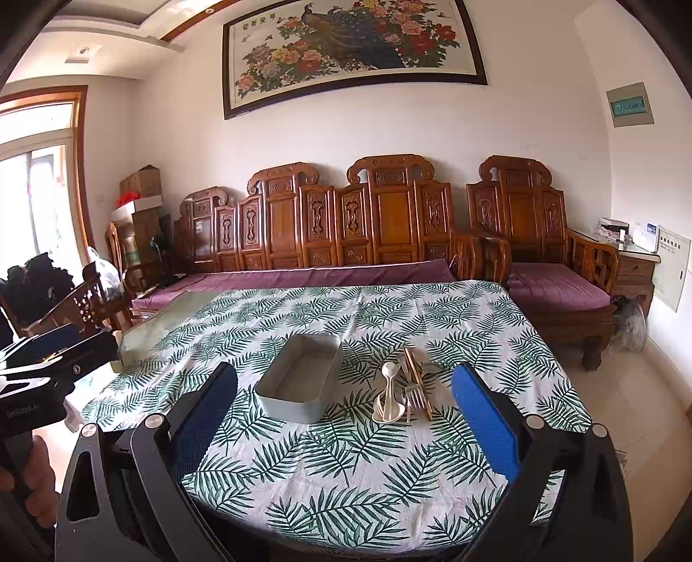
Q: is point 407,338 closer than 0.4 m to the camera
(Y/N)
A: N
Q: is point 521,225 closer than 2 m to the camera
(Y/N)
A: Y
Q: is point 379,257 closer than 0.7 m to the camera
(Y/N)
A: N
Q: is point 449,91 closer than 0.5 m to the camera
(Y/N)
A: N
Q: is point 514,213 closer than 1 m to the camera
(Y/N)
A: N
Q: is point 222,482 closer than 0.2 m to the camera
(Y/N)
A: N
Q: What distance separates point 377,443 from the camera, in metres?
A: I'd say 0.360 m.
